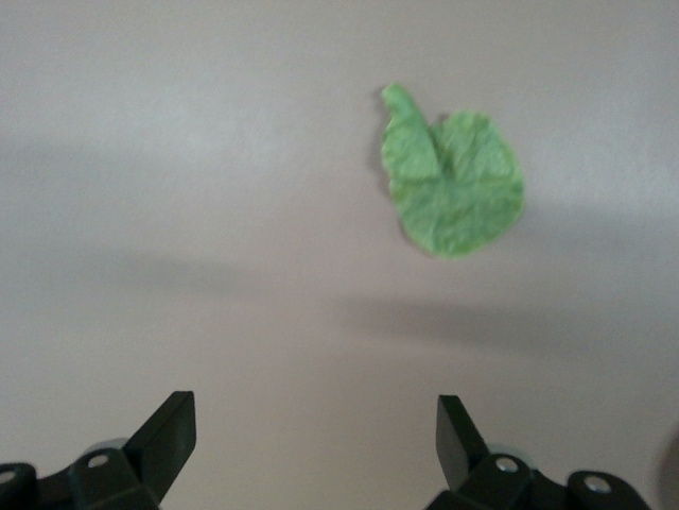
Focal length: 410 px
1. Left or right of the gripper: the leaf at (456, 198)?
Right, I think.
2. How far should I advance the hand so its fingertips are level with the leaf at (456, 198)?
0.18 metres or so.
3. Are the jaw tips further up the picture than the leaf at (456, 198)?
No.
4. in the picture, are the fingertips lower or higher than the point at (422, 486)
The fingertips are higher in the picture.
